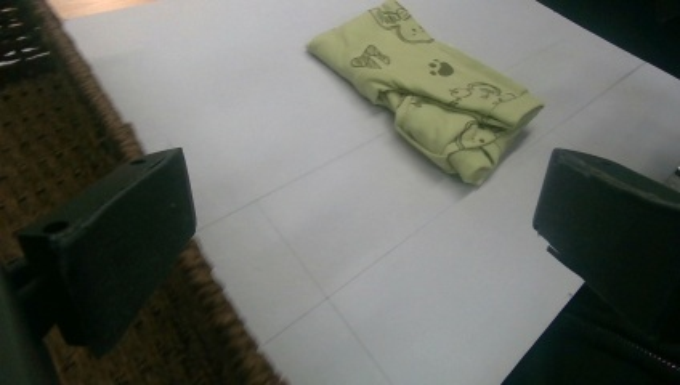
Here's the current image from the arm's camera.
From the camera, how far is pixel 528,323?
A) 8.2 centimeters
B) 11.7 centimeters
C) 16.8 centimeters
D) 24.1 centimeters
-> D
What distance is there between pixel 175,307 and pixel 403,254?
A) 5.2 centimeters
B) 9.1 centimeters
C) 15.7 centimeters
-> C
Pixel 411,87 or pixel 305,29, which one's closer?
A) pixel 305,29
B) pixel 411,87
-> B
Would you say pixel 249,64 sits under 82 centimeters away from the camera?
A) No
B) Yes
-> B
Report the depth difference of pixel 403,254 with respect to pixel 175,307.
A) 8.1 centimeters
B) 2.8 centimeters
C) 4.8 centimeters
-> C
